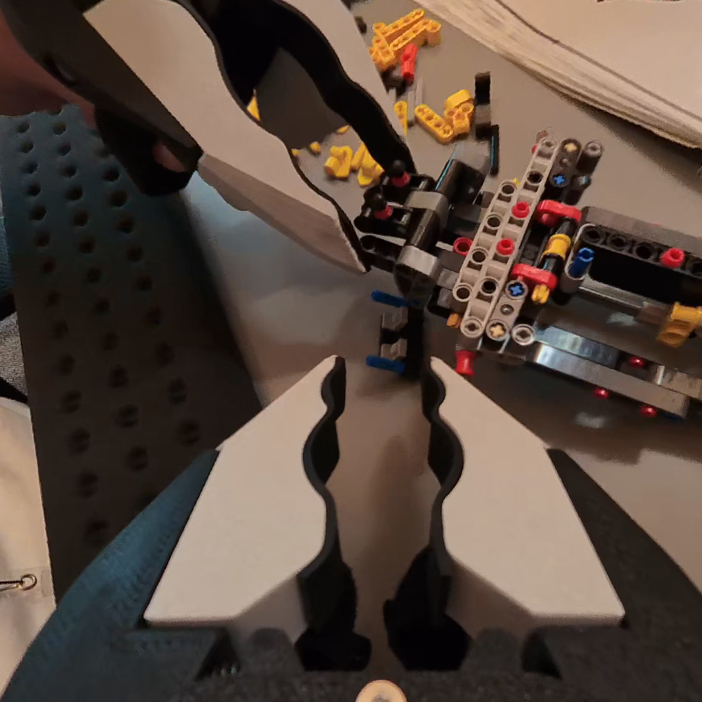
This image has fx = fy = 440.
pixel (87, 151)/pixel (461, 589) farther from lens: pixel (87, 151)
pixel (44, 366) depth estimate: 8.8 inches
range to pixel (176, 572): 2.7 inches
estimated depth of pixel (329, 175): 10.3 inches
